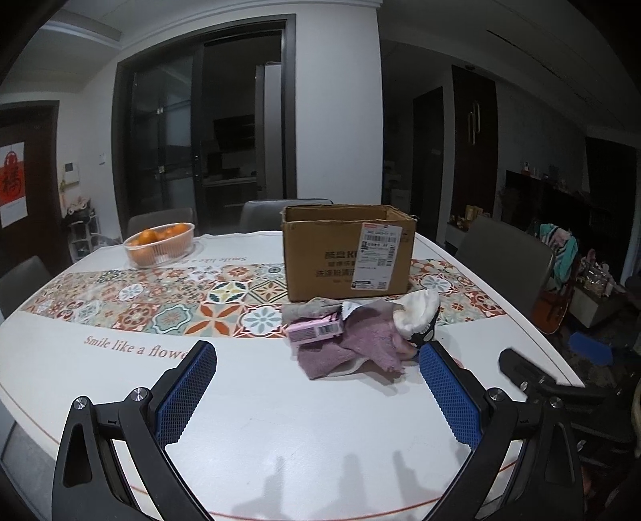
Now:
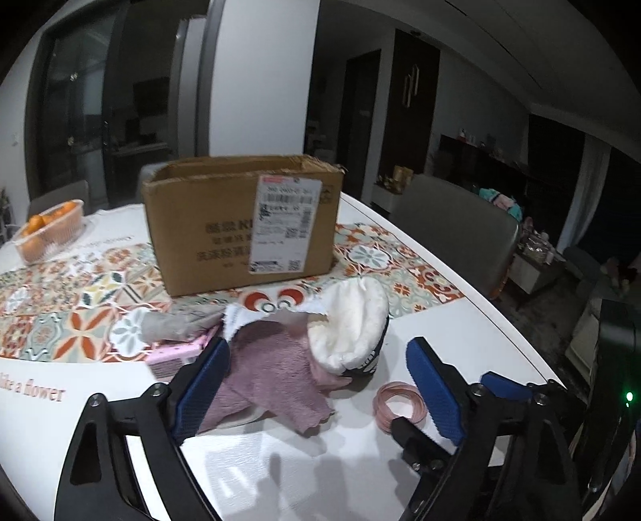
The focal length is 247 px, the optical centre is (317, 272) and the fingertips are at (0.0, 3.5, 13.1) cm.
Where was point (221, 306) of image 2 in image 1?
[338, 302]
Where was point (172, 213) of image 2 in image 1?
[304, 243]
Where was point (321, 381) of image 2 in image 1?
[398, 349]
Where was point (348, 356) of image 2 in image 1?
[415, 325]
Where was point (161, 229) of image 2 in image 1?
[293, 253]
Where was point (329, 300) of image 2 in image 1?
[406, 300]
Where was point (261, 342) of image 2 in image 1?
[364, 321]
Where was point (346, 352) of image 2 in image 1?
[414, 323]
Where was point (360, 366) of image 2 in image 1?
[421, 331]
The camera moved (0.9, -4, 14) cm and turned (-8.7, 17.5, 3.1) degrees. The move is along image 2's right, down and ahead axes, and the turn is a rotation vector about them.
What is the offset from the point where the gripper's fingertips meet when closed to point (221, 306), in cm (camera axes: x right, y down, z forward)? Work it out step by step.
In image 1: (338, 302)
Lens distortion: too large to triangulate
Depth by eye ≈ 20.1 cm
Right of the camera ≈ -8.3 cm
Down from the camera ≈ 2.9 cm
Offset = (right, down, depth) - fingertips = (-8.3, 2.9, 20.1) - (0.0, 3.5, 13.1) = (-8.3, -0.6, 7.0) cm
Between the fingers? no
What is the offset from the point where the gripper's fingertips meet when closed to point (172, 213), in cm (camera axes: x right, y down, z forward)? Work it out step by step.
In image 1: (304, 243)
Lens distortion: too large to triangulate
Depth by eye ≈ 22.5 cm
Right of the camera ≈ -15.5 cm
Down from the camera ≈ -6.3 cm
Offset = (right, down, depth) - fingertips = (-15.5, -6.3, 22.5) - (0.0, 3.5, 13.1) = (-15.5, -9.8, 9.4) cm
Between the fingers? no
